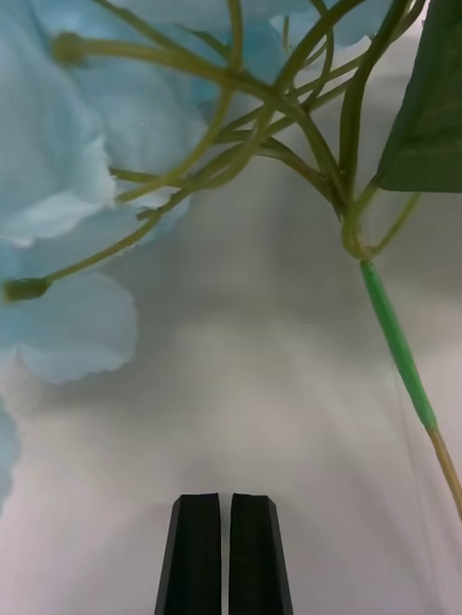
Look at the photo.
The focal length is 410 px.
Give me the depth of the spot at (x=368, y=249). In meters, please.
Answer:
0.126 m
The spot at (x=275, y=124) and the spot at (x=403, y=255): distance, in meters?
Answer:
0.057 m
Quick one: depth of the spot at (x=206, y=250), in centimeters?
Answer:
11.7 cm
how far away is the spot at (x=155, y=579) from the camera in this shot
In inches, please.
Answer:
4.1 in
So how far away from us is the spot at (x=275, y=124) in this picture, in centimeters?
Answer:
12.4 cm
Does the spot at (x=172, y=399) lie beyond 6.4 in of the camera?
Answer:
no
